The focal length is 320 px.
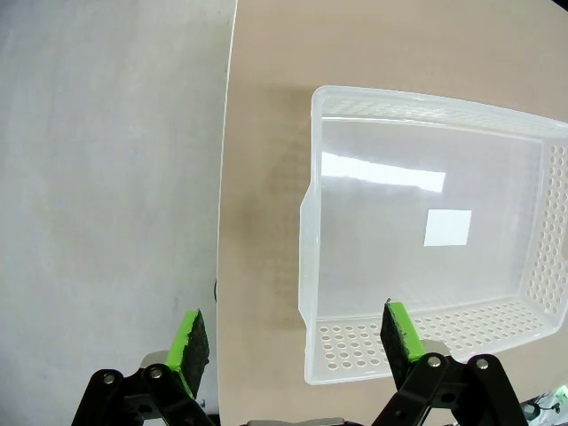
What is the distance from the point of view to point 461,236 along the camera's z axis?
0.28 meters

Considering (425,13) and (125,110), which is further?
(125,110)

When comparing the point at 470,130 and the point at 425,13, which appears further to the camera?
the point at 470,130

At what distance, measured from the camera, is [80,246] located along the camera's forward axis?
1.16 m

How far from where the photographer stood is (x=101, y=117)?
1.04 m

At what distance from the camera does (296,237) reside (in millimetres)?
274

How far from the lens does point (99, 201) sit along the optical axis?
3.667 ft

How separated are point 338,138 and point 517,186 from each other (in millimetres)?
203

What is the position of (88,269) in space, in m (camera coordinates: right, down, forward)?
(-0.832, 0.220, 1.185)

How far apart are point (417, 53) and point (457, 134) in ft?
0.27

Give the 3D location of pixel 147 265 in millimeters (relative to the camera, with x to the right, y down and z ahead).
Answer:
(-539, 191, 1190)

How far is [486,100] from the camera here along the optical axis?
24.8cm

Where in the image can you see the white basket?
[426,335]

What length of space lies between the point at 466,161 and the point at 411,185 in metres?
0.06

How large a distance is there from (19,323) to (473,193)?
1.99 metres

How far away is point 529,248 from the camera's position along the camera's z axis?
0.953 feet

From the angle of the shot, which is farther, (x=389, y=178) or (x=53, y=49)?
(x=53, y=49)

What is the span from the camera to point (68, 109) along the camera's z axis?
40.16 inches
